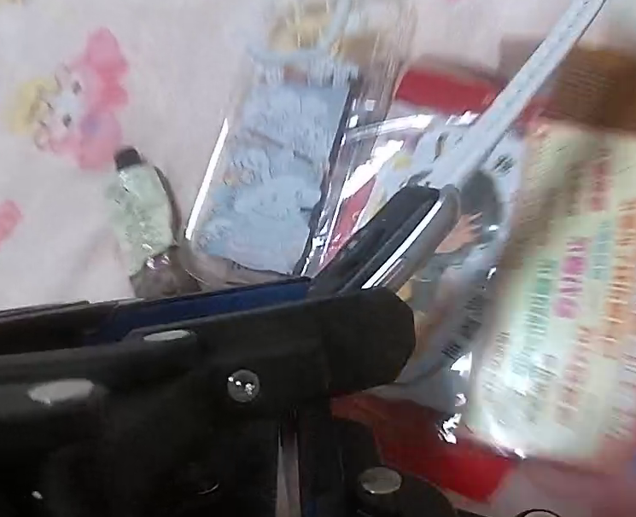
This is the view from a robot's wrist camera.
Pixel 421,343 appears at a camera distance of 0.158 metres.
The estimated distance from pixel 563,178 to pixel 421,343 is 0.071 metres.
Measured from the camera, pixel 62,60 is 0.292 metres away.
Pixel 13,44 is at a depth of 0.326 metres.
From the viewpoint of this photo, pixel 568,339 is 0.140 metres away.
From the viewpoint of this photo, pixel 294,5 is 0.237 metres away.
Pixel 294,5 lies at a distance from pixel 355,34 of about 0.045 metres.
